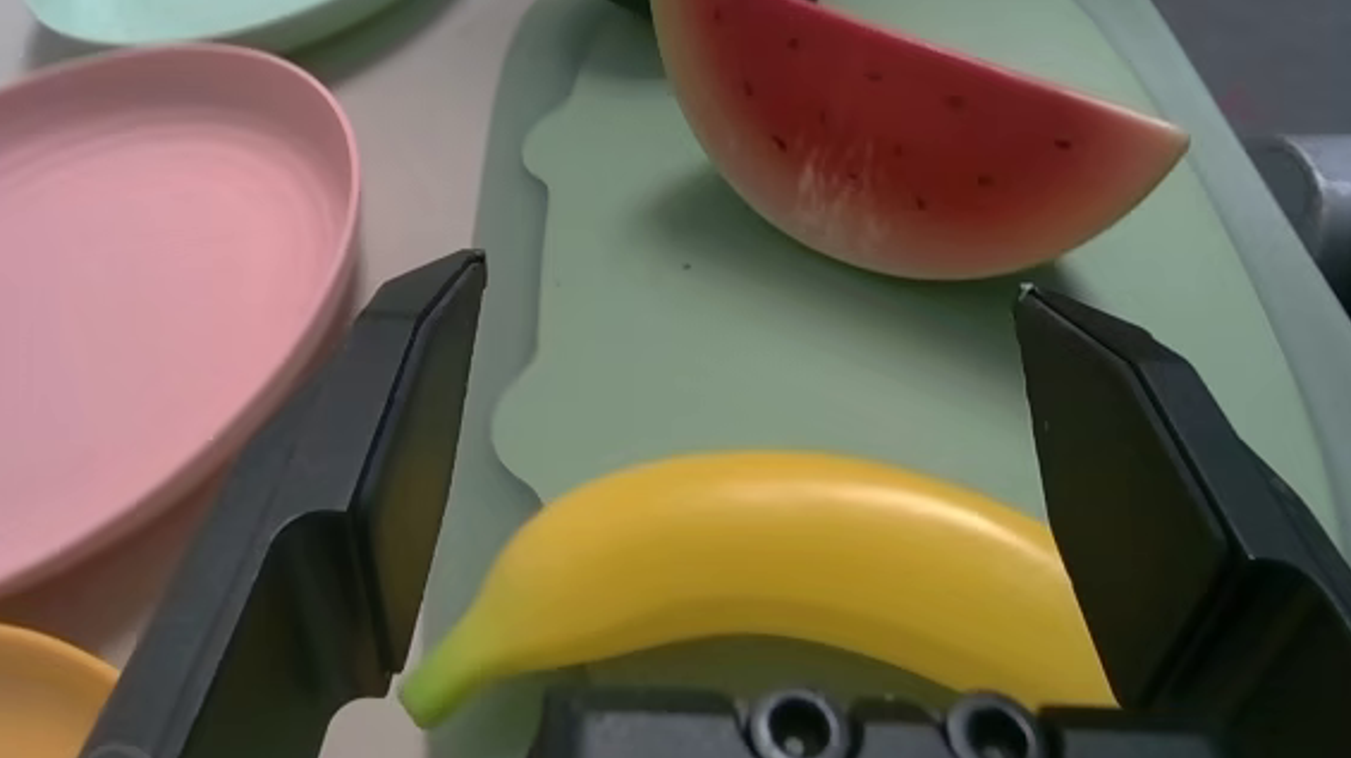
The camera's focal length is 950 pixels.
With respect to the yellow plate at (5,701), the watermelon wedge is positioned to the right in the frame.
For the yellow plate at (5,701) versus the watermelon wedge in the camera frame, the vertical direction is down.
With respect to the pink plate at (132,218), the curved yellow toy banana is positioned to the right in the frame.
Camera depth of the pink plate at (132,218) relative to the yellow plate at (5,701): farther.
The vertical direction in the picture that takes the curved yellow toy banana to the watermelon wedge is up.
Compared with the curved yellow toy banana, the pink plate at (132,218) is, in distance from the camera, farther.
